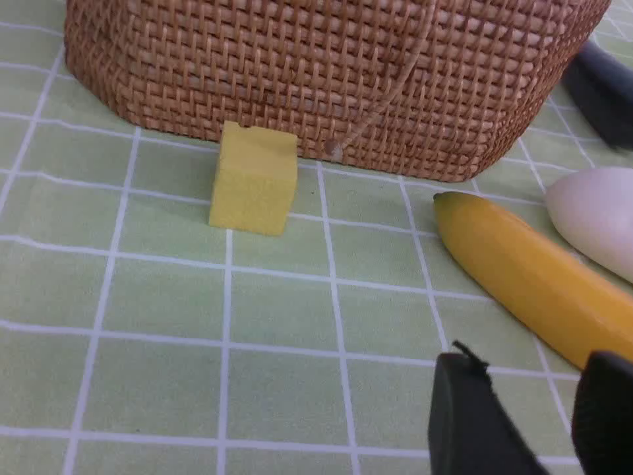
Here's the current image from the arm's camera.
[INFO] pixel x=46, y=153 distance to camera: 10 inches
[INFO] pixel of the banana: x=558, y=297
